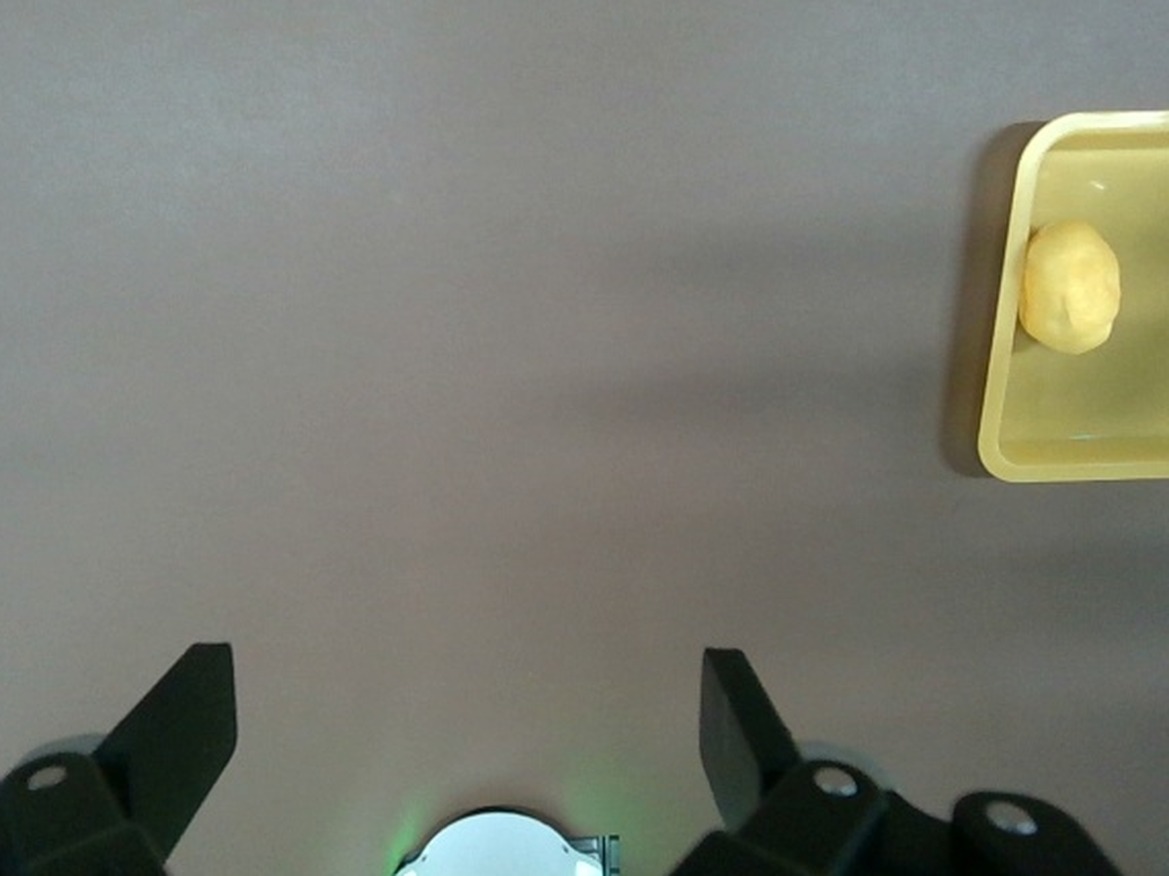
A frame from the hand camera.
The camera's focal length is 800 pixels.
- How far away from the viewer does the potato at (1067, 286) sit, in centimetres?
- 53.6 cm
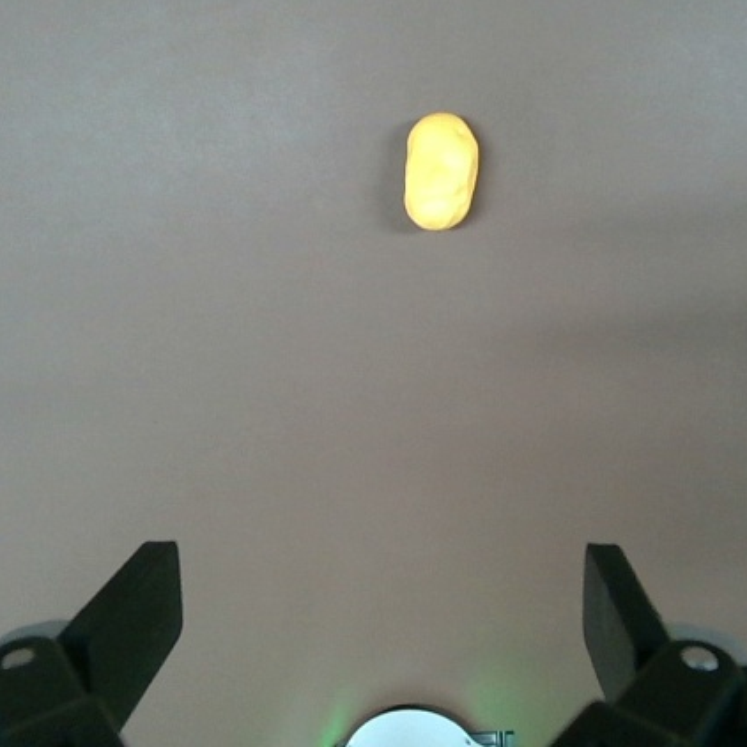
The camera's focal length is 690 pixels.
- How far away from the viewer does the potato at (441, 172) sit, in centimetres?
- 54.0 cm
